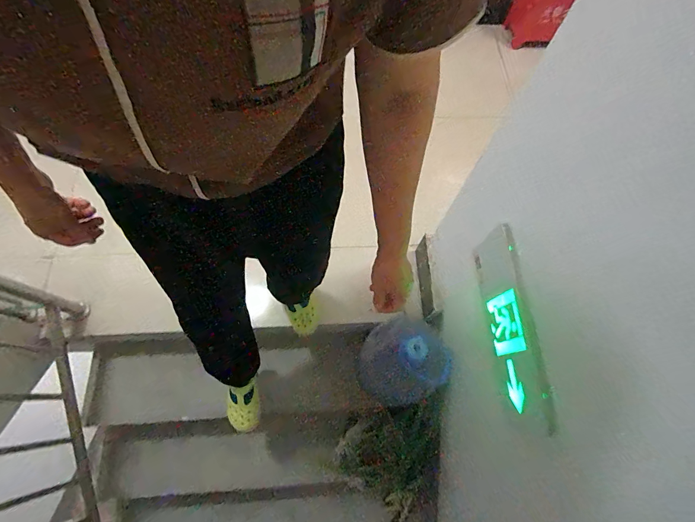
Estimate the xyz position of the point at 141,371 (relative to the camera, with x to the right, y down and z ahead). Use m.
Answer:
(-0.763, 0.407, 1.282)

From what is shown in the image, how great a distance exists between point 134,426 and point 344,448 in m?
0.757

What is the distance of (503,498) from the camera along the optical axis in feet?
3.141

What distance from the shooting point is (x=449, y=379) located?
103.1 centimetres

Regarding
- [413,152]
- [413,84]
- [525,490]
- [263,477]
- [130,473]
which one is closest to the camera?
[413,84]

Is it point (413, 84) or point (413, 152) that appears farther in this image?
point (413, 152)

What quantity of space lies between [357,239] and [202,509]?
3.687 feet

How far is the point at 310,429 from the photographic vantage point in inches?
49.82

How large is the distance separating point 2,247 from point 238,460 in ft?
3.490

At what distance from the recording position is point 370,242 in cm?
115.7

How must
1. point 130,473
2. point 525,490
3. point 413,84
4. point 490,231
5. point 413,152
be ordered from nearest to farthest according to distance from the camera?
point 413,84
point 413,152
point 490,231
point 525,490
point 130,473

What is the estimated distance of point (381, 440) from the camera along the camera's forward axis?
3.896 feet

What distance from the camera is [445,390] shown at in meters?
1.051

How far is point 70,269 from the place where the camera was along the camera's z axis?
3.881ft

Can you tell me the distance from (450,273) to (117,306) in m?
1.157

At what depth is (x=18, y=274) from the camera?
1.043m

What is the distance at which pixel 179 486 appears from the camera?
1.247m

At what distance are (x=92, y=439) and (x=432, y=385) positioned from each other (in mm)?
1129

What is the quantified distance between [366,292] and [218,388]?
0.738 metres

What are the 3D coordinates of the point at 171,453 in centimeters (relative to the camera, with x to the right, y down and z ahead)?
(-64.4, 70.2, 126.4)

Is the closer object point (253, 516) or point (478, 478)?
point (478, 478)

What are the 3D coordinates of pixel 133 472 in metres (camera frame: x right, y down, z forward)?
(-0.740, 0.730, 1.195)

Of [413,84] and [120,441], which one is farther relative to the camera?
[120,441]
